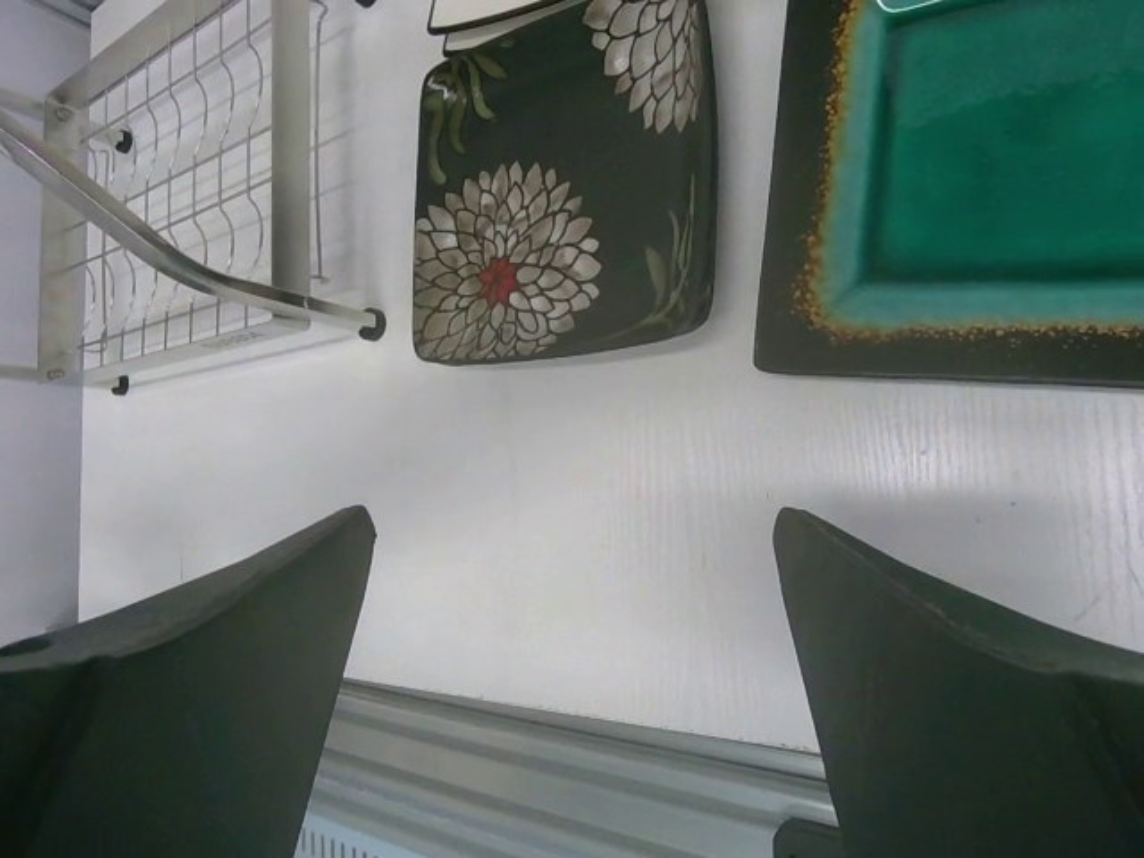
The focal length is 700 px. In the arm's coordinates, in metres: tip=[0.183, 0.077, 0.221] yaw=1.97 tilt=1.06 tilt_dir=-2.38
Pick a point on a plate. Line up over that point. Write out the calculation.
Plate: pixel (565, 170)
Going straight down, the gripper lands at: (814, 502)
Gap right in the picture ≈ -0.128 m
Gap up in the picture ≈ 0.188 m
Picture right, in the arm's axes = (cos(yaw), sin(yaw)) = (cos(1.97), sin(1.97)) = (-0.389, 0.921)
Picture up, in the arm's axes = (-sin(yaw), cos(yaw)) = (-0.921, -0.389)
Move = gap right · picture right + gap up · picture up = -0.128 · (-0.389, 0.921) + 0.188 · (-0.921, -0.389) = (-0.123, -0.191) m
Target = tip + move = (0.183, 0.077) + (-0.123, -0.191) = (0.060, -0.114) m
Length of the move = √((-0.123)² + (-0.191)²) = 0.227 m
Lined up already (within 0.02 m)? 0.227 ≥ 0.02, so no
